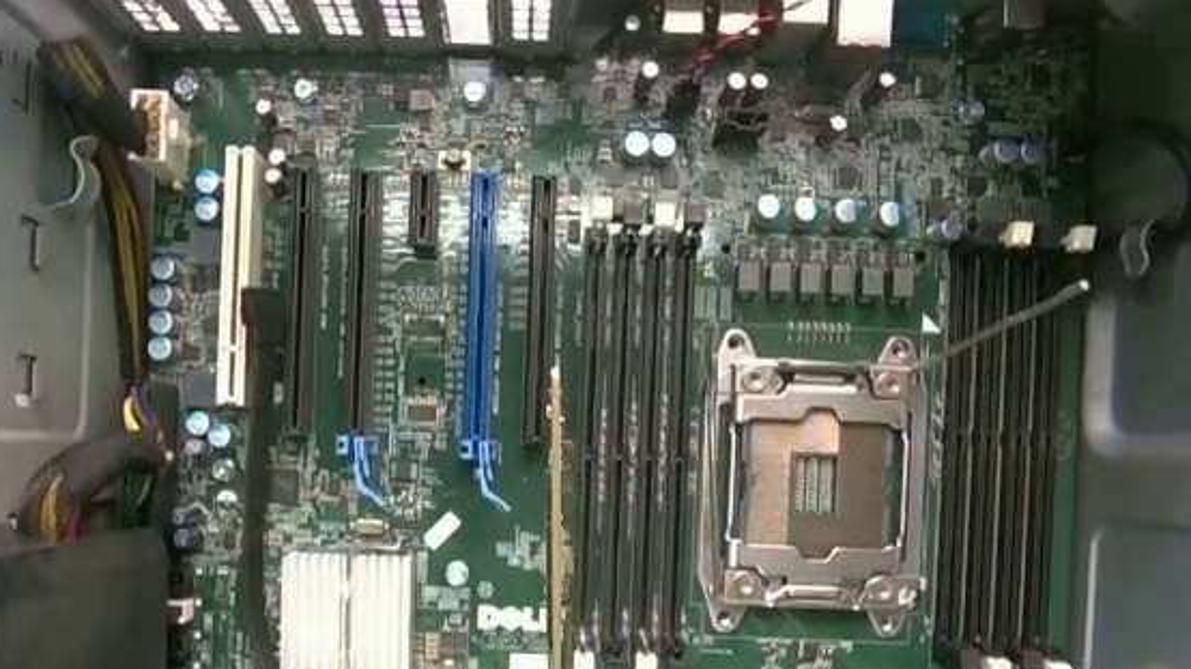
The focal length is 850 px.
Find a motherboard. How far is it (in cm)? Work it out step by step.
Location: (740, 254)
Edges: (185, 428), (1071, 444)
Size in pixels = √((1071 − 185)² + (444 − 428)²) = 886 px
Physical size ≈ 30.4 cm
Distance = focal length × physical size / size in pixels = 850 × 30.4 / 886 = 29.2 cm
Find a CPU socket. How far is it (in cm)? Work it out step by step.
Location: (811, 485)
Edges: (810, 607), (816, 362)
Size in pixels = √((816 − 810)² + (607 − 362)²) = 245 px
Physical size ≈ 8.3 cm
Distance = focal length × physical size / size in pixels = 850 × 8.3 / 245 = 28.8 cm
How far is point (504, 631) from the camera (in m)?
0.295
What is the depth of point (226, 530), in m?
0.296
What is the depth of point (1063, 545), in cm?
29.1
